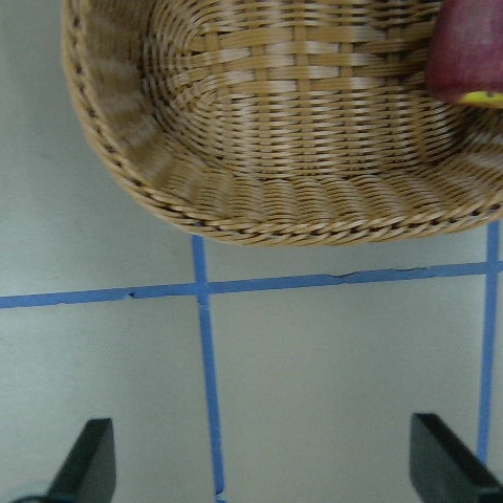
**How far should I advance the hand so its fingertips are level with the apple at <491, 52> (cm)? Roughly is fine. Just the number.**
15

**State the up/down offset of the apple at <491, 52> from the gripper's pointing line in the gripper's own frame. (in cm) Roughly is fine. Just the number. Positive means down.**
-16

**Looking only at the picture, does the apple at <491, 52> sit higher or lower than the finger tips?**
higher

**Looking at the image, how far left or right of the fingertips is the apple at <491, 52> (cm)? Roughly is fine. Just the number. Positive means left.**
-15

